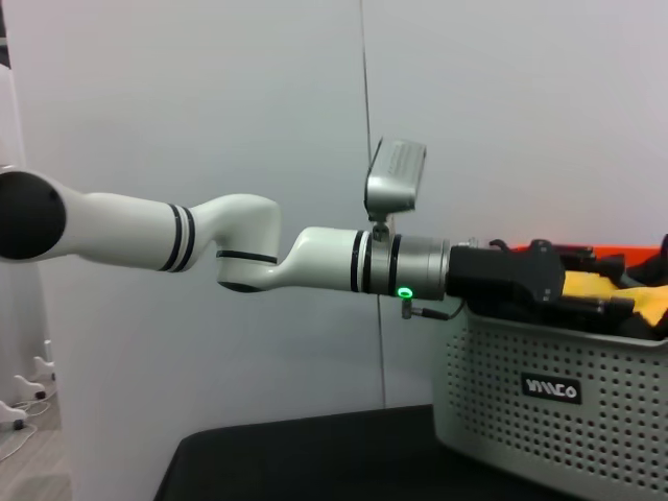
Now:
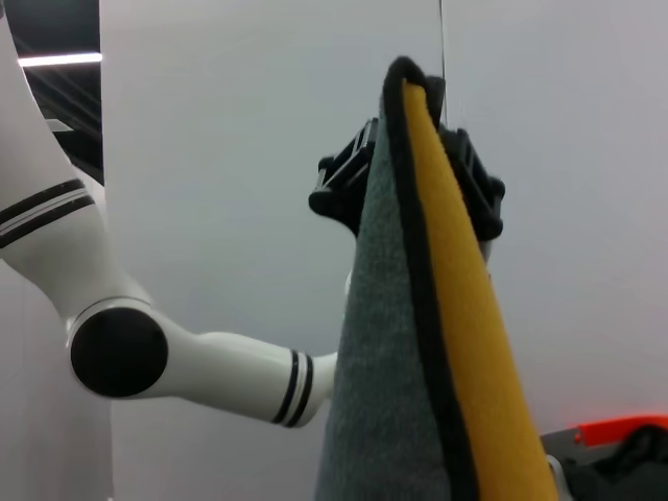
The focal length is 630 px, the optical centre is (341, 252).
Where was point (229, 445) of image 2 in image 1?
[159, 288]
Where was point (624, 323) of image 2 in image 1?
[512, 164]
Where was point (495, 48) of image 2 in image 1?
out of view
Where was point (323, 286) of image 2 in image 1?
[241, 137]
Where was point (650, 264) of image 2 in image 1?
[536, 110]
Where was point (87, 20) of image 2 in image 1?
out of view
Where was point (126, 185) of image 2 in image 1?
[28, 32]
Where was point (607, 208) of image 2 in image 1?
[502, 57]
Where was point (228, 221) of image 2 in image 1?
[140, 71]
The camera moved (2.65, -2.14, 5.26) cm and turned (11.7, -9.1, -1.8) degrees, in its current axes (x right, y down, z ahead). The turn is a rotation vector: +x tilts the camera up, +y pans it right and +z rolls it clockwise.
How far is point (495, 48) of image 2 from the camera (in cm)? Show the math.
Same point in image 1: out of view, so can't triangulate
Depth ≈ 73.6 cm
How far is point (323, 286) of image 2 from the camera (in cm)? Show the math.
Same point in image 1: (241, 137)
Lens distortion: small
Without the rotation = (241, 137) rotated by (-11.7, 9.1, 1.8) degrees = (345, 266)
Parallax in x = 345 − 323 = 22 px
Pixels from centre = 345 − 341 = 4 px
Depth = (focal length × move right − pixels from centre × move ahead) ÷ parallax = (630 × 2.65 − 4 × 5.26) ÷ 22 = (1669.5 − 21.04) ÷ 22 = 1648.46 ÷ 22 = 74.9 cm
